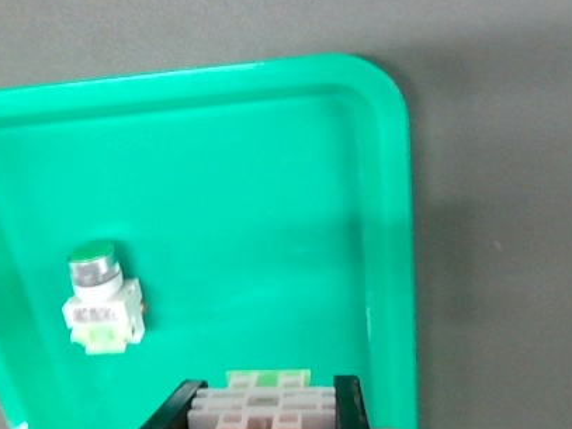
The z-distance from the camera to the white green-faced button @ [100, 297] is 31.5 centimeters.
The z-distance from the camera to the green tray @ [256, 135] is 30.0 centimeters.
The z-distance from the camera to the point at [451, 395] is 36.4 centimeters.
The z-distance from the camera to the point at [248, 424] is 13.2 centimeters.
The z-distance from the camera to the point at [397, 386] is 32.9 centimeters.
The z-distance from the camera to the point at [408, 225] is 28.6 centimeters.
